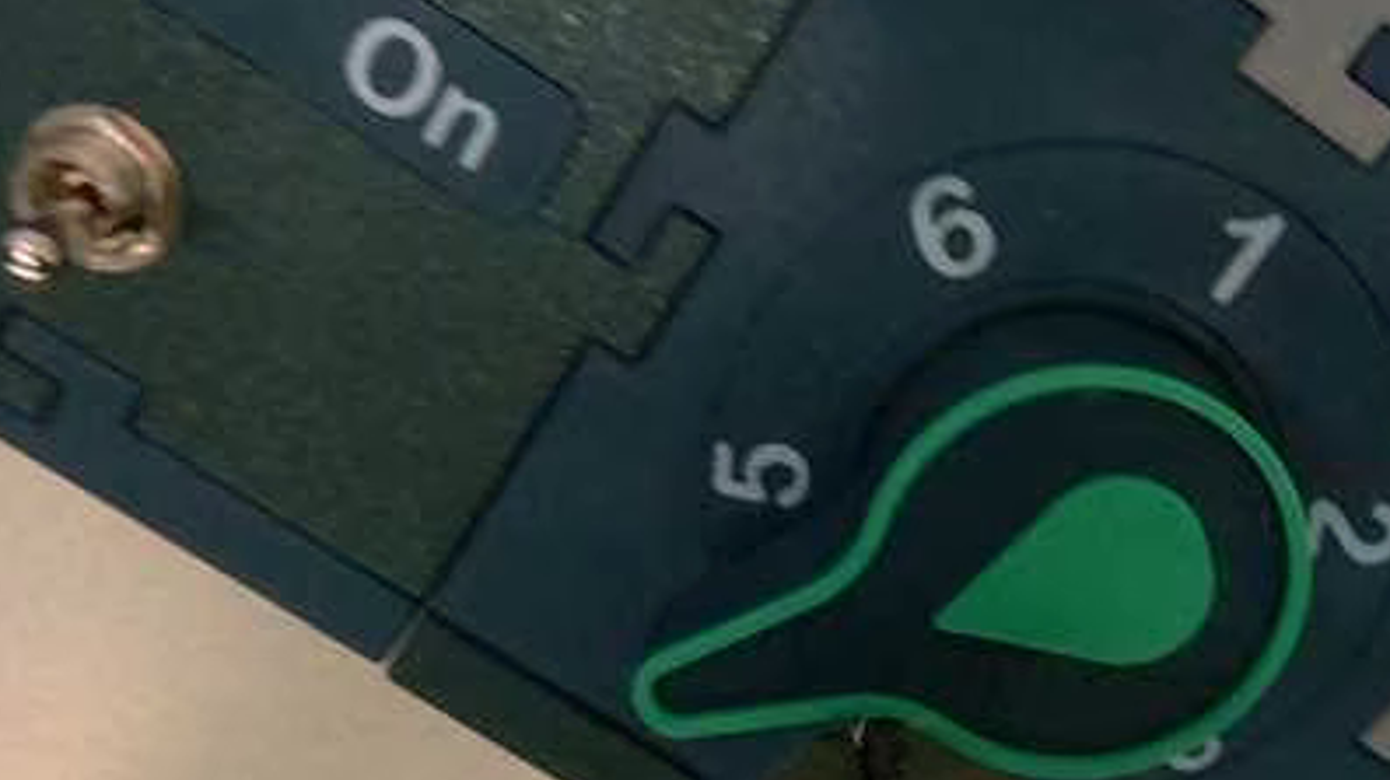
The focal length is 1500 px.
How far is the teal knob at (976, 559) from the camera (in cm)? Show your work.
Real size ≈ 4.9 cm
Edges: (786, 537), (1311, 598)
Apparent size = √((1311 - 786)² + (598 - 537)²) = 529 px
Depth = focal length · real size / apparent size = 1500 · 4.9 / 529 = 13.9 cm
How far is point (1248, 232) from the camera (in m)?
0.144
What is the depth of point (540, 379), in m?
0.154
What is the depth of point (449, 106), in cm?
14.5
